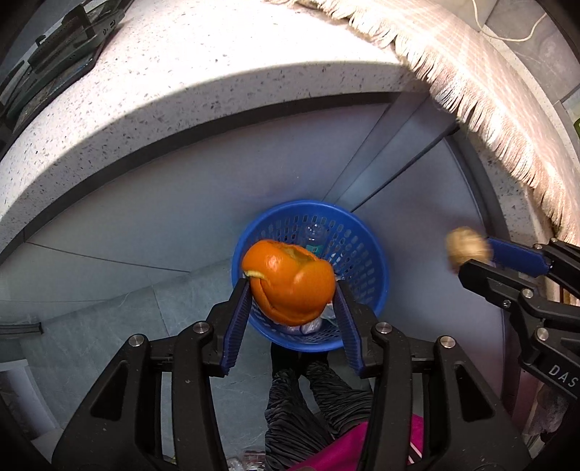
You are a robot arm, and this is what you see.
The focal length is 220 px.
Query: So how far away from us is pixel [332, 113] in this picture?
a) 31.9 centimetres
b) 17.3 centimetres
Result: b
Query: i need the depth for pixel [376, 103]
a) 17.3 centimetres
b) 37.8 centimetres
Result: a
Query: Distance of pixel [155, 315] from the lens?
a) 74.4 centimetres
b) 108.7 centimetres
Result: a
Query: In this picture, how far from the camera is pixel [216, 388]?
a) 71.4 centimetres
b) 33.3 centimetres
Result: a
Query: the camera and pixel [366, 97] more than 10 centimetres apart?
a) Yes
b) No
Result: a
